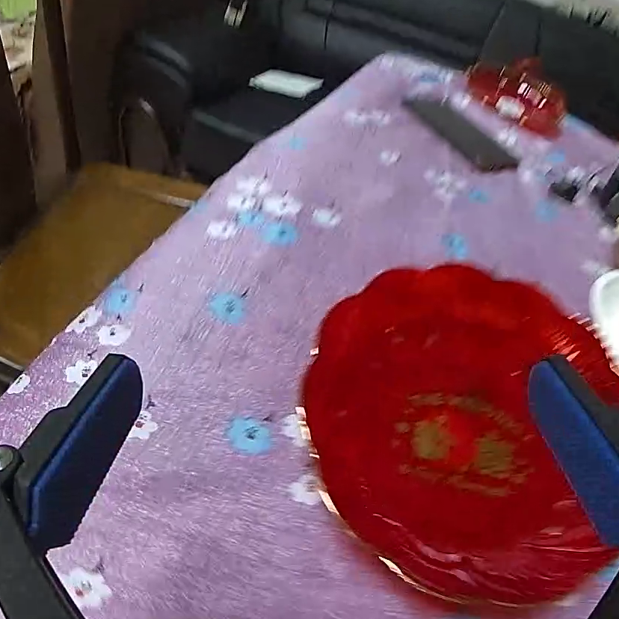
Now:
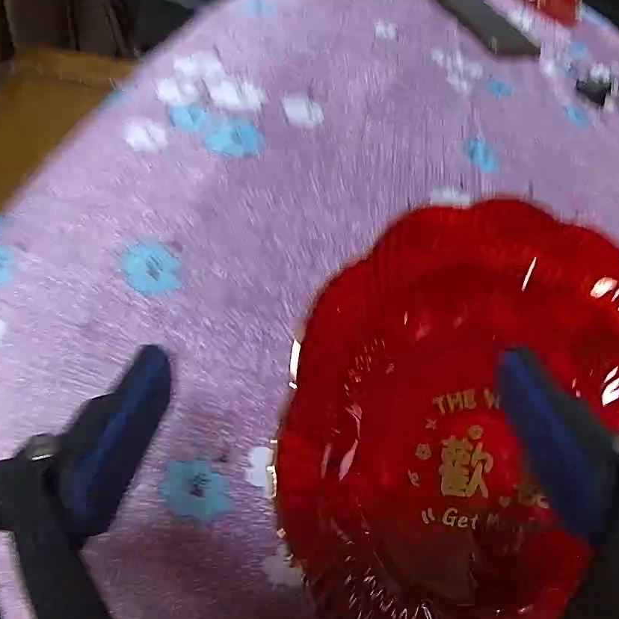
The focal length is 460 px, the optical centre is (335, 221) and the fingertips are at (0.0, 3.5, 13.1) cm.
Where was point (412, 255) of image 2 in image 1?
[385, 299]
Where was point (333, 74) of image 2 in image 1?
[348, 191]
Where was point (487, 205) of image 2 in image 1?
[441, 270]
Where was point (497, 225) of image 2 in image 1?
[450, 283]
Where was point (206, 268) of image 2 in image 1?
[263, 309]
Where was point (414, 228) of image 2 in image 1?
[386, 282]
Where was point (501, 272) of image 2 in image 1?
[456, 316]
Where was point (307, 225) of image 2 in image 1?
[327, 287]
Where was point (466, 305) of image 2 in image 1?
[434, 337]
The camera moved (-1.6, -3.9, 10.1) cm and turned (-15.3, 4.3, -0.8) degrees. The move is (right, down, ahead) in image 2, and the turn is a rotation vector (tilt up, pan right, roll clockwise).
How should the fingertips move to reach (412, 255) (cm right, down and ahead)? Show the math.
In image 1: (385, 299)
Lens distortion: small
Without the rotation = (385, 299) rotated by (15.3, -4.3, 0.8) degrees = (350, 176)
Disparity in y = 176 - 255 = -79 px
Pixels from centre = 176 - 221 = -45 px
Depth = (focal length * move down - pixels from centre * move ahead) / disparity = (460 * (-3.9) - (-45) * 10.1) / (-79) = (-1794 - (-454.5)) / (-79) = -1339.5 / (-79) = 17.0 cm
Right of the camera = (x - centre x) * depth / focal length = (412 - 335) * 17.0 / 460 = 2.8 cm
Down from the camera = (y - centre y) * depth / focal length = (255 - 221) * 17.0 / 460 = 1.3 cm
Offset = (right, down, depth) - fingertips = (2.8, 1.3, 17.0) - (0.0, 3.5, 13.1) = (2.8, -2.2, 3.9) cm
Would closing now pinch that exact spot? no
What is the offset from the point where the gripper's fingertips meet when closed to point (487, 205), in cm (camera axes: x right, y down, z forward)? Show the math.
In image 1: (441, 270)
Lens distortion: small
Without the rotation = (441, 270) rotated by (15.3, -4.3, 0.8) degrees = (406, 148)
Disparity in x = 406 - 487 = -81 px
Pixels from centre = 406 - 335 = 71 px
Depth = (focal length * move right - pixels from centre * move ahead) / disparity = (460 * (-1.6) - 71 * 10.1) / (-81) = (-736 - 717.1) / (-81) = -1453.1 / (-81) = 17.9 cm
Right of the camera ~ 6.1 cm
Down from the camera ~ -0.7 cm
Offset = (right, down, depth) - fingertips = (6.1, -0.7, 17.9) - (0.0, 3.5, 13.1) = (6.1, -4.2, 4.8) cm
Would closing now pinch that exact spot? no
